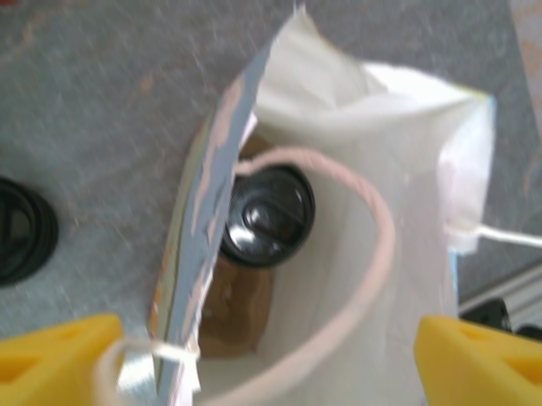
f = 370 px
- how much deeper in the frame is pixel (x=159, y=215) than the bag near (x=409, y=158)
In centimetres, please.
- 16.3 centimeters
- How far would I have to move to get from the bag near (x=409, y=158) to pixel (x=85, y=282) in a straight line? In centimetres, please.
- 31.3 centimeters
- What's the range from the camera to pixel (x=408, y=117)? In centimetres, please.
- 20.9 centimeters
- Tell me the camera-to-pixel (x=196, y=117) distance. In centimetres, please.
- 39.2 centimeters
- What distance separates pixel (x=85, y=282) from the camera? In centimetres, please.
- 35.4 centimeters
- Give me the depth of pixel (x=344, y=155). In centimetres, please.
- 27.6 centimeters
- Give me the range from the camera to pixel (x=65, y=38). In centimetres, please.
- 35.0 centimeters
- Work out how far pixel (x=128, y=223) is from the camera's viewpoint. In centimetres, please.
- 36.8 centimeters
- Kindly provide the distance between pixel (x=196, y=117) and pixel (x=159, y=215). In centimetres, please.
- 11.1 centimeters
